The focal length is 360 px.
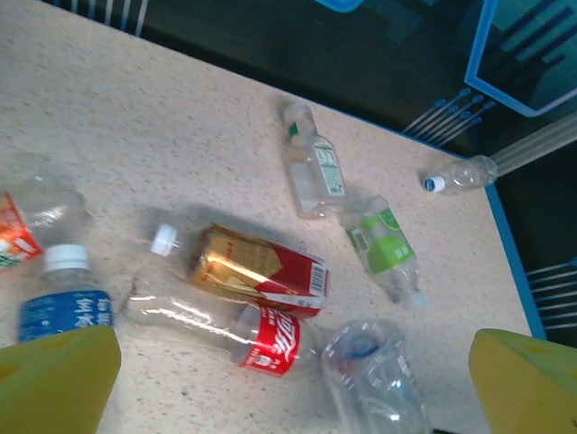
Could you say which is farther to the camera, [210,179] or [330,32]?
[330,32]

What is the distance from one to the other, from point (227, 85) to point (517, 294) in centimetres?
65.6

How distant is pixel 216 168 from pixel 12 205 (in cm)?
21.8

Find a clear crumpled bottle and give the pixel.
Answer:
[375,381]

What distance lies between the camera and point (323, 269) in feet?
1.258

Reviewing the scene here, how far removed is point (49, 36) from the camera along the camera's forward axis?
0.394m

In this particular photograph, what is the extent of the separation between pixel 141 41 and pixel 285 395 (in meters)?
0.464

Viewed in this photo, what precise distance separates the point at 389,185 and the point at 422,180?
0.335 feet

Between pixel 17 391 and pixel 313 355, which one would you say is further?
pixel 313 355

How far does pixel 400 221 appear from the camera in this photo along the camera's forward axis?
58.7 cm

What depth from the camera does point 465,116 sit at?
67.5cm

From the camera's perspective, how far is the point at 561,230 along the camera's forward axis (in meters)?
0.700

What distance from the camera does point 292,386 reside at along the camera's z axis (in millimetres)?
383

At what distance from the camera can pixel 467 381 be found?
1.712 feet

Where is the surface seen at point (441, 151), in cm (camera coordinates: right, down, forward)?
(32.4, -13.7, 74.5)

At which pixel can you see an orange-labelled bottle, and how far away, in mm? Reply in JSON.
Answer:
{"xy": [15, 226], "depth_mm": 261}

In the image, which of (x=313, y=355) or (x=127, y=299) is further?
(x=313, y=355)

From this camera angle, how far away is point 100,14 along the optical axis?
437 mm

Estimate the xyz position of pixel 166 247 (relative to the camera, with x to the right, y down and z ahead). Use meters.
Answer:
(-0.114, 0.028, 0.329)
